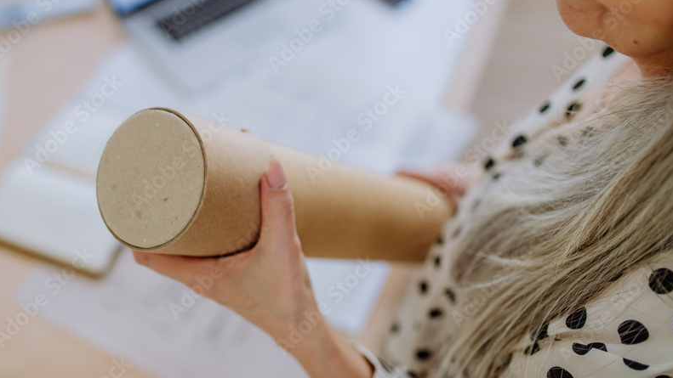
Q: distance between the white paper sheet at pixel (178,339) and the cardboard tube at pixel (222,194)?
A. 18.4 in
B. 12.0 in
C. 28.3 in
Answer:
B
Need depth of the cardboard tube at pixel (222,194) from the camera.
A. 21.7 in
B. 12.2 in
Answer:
A
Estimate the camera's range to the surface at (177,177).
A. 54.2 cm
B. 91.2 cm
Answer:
A
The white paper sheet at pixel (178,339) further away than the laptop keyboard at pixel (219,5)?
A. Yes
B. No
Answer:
B
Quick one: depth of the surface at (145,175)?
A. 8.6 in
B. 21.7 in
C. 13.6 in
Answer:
B
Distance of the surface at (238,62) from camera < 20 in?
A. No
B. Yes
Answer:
A
